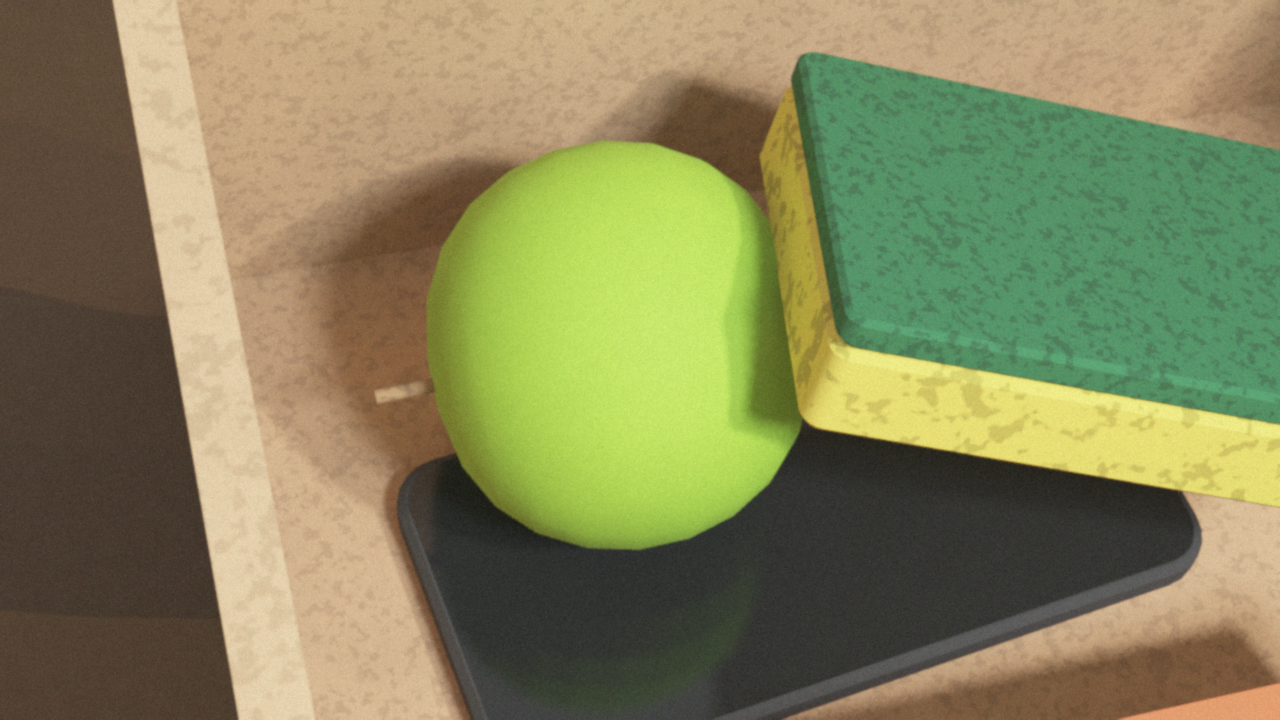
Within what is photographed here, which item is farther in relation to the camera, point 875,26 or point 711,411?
point 875,26

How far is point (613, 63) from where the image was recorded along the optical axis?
41.8 centimetres

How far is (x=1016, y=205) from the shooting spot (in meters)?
0.367

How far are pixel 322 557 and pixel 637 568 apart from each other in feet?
0.193

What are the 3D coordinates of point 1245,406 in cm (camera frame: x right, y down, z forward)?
(9.4, 0.7, 34.9)

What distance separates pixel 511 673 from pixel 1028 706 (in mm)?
95

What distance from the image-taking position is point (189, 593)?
0.413 meters

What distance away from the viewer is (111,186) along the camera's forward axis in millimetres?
460

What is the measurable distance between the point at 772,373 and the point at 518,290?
0.044 metres

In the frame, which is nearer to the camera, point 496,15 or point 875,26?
point 496,15

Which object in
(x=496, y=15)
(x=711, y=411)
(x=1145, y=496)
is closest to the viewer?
(x=711, y=411)

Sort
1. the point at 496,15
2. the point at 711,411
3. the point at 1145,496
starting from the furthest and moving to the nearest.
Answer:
the point at 1145,496 > the point at 496,15 > the point at 711,411

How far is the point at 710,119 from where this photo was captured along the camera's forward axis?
0.441m

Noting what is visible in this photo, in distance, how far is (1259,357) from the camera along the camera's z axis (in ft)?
1.163

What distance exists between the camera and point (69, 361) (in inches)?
17.22

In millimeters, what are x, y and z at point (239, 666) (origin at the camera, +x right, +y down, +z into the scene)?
(-40, 31, 224)

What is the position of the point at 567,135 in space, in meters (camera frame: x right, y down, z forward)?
(-0.014, -0.043, 0.434)

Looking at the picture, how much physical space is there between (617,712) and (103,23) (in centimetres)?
19.5

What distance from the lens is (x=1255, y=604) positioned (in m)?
0.424

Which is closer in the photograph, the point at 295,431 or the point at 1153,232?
the point at 1153,232

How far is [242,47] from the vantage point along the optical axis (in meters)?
0.388

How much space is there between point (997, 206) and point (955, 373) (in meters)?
0.037

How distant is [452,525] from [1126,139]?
13.9 centimetres
